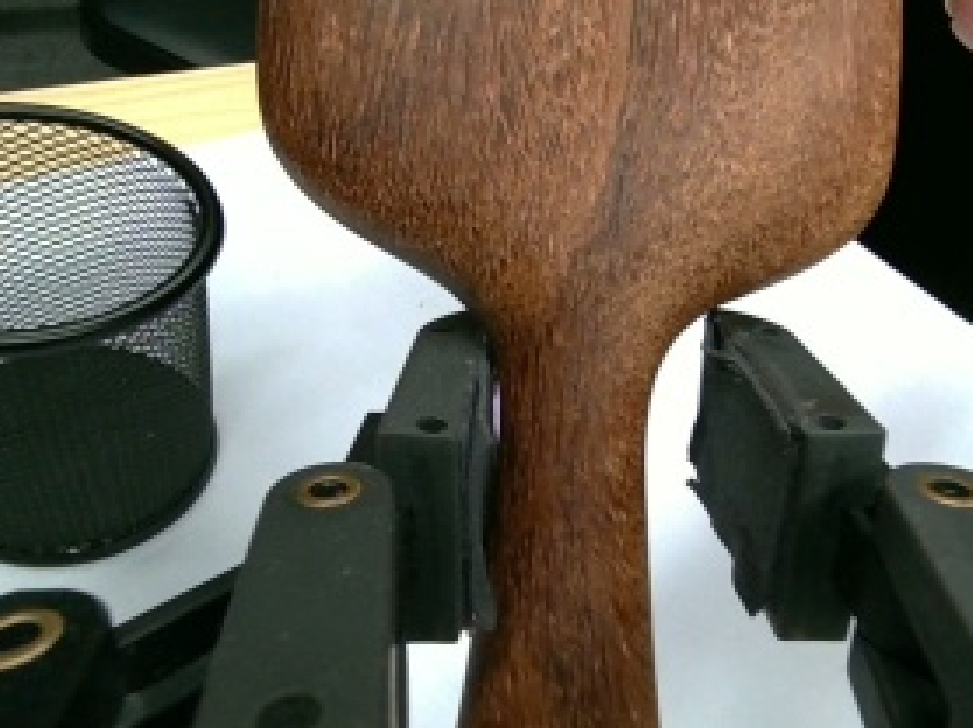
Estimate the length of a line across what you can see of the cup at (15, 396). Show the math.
Physical size ≈ 12.6 cm
Edge pixels: (15, 106), (15, 561)
Size in pixels = 561 - 106 = 455 px
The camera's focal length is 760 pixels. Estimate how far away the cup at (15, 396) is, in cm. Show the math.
Distance = focal length · physical size / size in pixels = 760 · 12.6 / 455 = 21.0 cm
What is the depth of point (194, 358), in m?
0.21
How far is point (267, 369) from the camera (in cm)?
29.0
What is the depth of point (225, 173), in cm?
35.9
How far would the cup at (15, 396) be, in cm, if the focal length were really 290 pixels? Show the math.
Distance = focal length · physical size / size in pixels = 290 · 12.6 / 455 = 8.0 cm
